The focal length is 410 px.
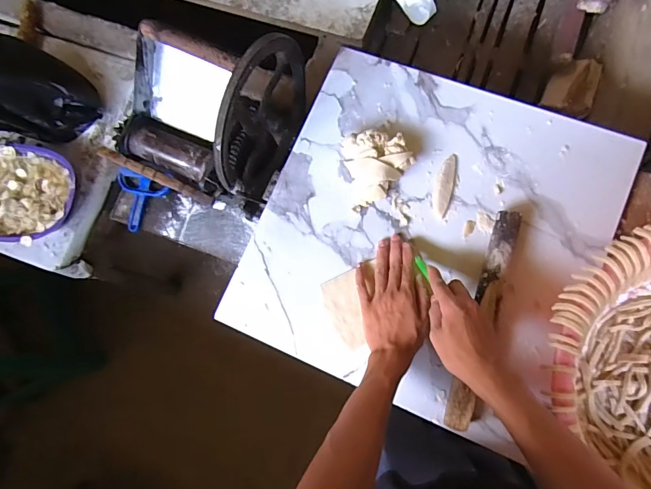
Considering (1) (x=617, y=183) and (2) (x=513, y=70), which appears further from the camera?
(2) (x=513, y=70)

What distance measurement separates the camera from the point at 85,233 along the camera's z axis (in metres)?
1.001

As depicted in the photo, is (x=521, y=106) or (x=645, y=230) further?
(x=521, y=106)

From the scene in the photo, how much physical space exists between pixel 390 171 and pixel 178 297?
3.834ft

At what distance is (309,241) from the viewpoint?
635mm

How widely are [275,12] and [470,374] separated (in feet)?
3.044

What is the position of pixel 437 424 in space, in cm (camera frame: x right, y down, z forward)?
(15.6, 24.9, 54.8)

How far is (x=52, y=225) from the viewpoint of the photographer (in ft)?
3.053

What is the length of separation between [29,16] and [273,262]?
1048 millimetres

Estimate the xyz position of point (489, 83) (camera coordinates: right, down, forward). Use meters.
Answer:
(0.431, -0.419, 1.060)

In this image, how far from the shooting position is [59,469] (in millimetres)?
1337

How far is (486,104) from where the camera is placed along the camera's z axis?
25.30 inches

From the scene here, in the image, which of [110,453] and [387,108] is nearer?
[387,108]

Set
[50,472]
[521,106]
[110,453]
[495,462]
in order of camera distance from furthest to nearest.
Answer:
[110,453]
[50,472]
[521,106]
[495,462]

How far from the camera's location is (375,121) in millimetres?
662

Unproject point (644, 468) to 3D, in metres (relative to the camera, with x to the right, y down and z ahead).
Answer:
(0.414, 0.289, 0.499)

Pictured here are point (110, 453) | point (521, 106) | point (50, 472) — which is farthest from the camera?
point (110, 453)

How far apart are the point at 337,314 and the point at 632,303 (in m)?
0.413

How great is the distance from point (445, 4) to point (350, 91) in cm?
67.8

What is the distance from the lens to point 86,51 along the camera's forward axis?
108.5cm

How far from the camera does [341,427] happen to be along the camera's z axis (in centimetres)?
43.2

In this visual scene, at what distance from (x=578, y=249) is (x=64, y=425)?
1.599 meters

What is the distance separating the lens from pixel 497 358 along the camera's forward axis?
17.22 inches
